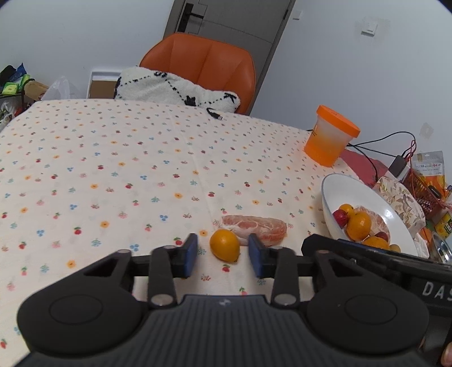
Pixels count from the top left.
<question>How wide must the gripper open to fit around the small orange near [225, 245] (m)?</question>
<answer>It measures about 0.026m.</answer>
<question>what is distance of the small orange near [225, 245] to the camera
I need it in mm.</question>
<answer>About 163mm.</answer>
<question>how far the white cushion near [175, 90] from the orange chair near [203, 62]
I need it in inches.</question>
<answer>About 8.5in apart.</answer>
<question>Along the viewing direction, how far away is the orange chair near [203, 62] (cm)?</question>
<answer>Maybe 76.7cm.</answer>
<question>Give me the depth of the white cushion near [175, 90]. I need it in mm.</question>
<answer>I'd say 684mm.</answer>
